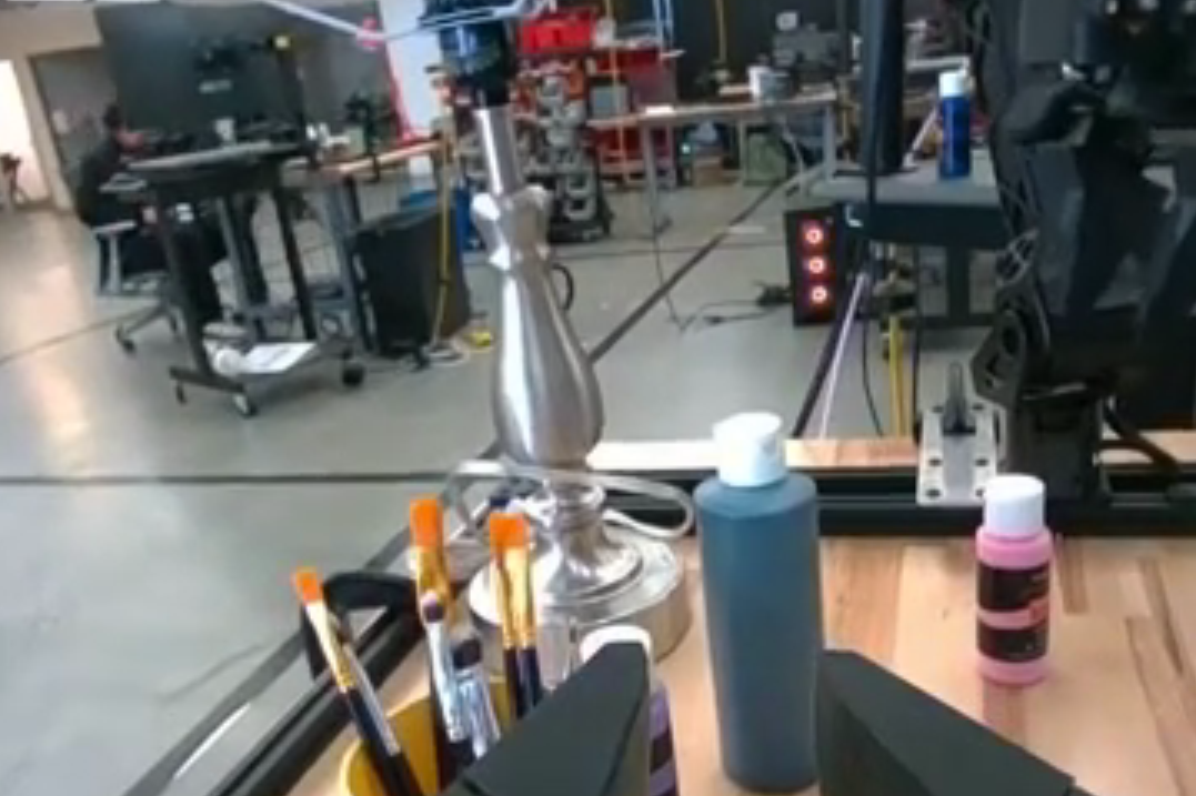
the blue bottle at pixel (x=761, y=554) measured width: 48 millimetres
